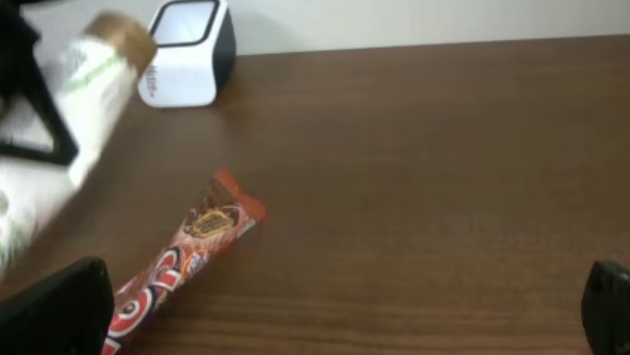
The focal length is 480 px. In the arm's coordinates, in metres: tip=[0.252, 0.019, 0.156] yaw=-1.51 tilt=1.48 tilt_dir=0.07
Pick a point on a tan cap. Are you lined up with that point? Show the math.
Tan cap: at (116, 27)
Going straight down, the gripper lands: below the image
Offset right in the image ≈ -0.157 m
Offset up in the image ≈ 0.237 m
Image right, in the arm's axes = (cos(yaw), sin(yaw)) = (cos(-1.51), sin(-1.51)) = (0.061, -0.998)
Image up, in the arm's axes = (-sin(yaw), cos(yaw)) = (0.998, 0.061)
Move = offset right × image right + offset up × image up = -0.157 × (0.061, -0.998) + 0.237 × (0.998, 0.061) = (0.227, 0.171) m
Goal = tip + move = (0.252, 0.019) + (0.227, 0.171) = (0.479, 0.190) m
Distance to move = √(0.227² + 0.171²) = 0.284 m
Lined up (within 0.02 m)? 0.284 ≥ 0.02, so no
